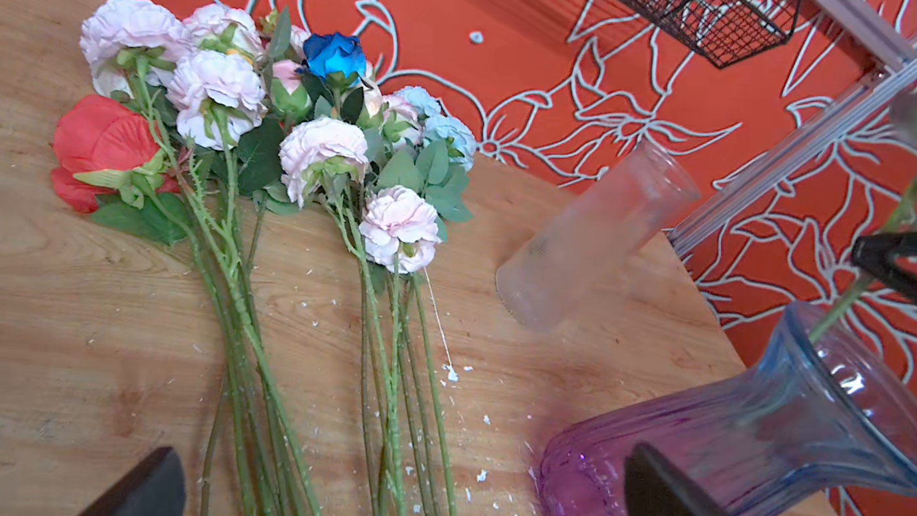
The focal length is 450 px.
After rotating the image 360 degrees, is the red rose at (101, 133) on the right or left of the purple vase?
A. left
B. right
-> A.
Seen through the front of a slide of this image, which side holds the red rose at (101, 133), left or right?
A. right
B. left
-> B.
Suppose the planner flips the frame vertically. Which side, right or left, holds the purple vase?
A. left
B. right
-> B.
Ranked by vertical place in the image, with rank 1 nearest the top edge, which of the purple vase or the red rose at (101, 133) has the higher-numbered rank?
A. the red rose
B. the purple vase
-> B.
